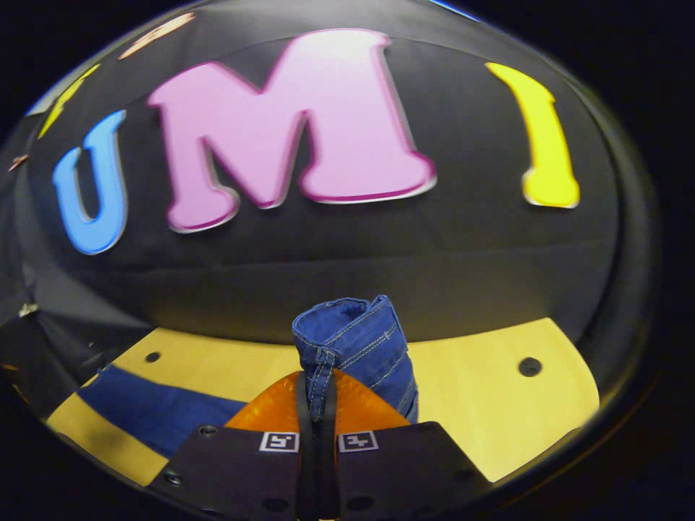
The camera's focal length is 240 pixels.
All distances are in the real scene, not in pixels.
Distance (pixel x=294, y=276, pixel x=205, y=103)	32.6 centimetres
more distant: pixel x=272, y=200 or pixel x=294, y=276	pixel x=294, y=276
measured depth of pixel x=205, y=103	20.4 centimetres
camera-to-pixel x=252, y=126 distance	22.5 centimetres
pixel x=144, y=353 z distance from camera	40.1 centimetres
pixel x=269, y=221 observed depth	28.9 centimetres
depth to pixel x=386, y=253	32.1 centimetres
